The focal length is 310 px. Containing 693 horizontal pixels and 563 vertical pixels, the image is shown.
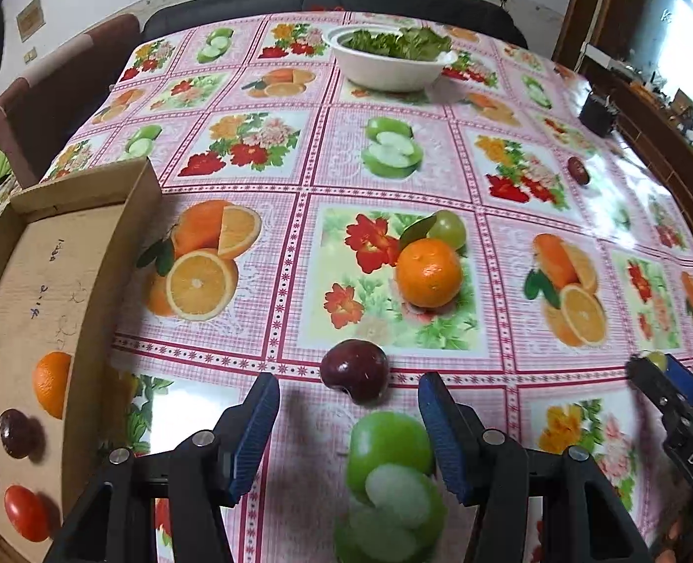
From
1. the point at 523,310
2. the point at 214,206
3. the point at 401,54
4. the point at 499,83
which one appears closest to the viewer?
the point at 523,310

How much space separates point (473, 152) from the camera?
235 millimetres

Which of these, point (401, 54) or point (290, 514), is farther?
point (401, 54)

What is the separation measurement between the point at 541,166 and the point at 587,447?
245 mm

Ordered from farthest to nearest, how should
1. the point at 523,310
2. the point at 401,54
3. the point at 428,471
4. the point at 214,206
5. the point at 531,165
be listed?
the point at 401,54 > the point at 531,165 > the point at 214,206 > the point at 523,310 > the point at 428,471

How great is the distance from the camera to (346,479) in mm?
112

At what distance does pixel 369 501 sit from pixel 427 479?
0.028 m

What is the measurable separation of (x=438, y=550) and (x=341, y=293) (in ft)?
0.459

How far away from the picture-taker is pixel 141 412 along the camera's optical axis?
0.118 meters

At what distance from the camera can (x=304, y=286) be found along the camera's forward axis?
0.530 ft

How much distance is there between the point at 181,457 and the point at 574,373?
0.195 m

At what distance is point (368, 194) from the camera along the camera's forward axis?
0.655 feet

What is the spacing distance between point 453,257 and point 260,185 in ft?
0.455

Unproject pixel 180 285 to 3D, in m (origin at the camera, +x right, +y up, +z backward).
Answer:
(-0.096, -0.001, -0.158)

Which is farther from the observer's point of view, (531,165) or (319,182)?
(531,165)

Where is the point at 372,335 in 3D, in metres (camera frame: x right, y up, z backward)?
(0.013, -0.027, -0.149)

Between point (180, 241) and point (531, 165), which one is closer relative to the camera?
point (180, 241)

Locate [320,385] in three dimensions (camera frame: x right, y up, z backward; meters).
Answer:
(-0.012, -0.048, -0.135)

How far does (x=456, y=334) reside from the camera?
0.150 meters

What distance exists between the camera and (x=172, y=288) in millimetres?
157

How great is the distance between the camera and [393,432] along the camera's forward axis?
12.4 centimetres

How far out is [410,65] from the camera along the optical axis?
233 millimetres

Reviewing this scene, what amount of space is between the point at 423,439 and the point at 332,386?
0.049 metres
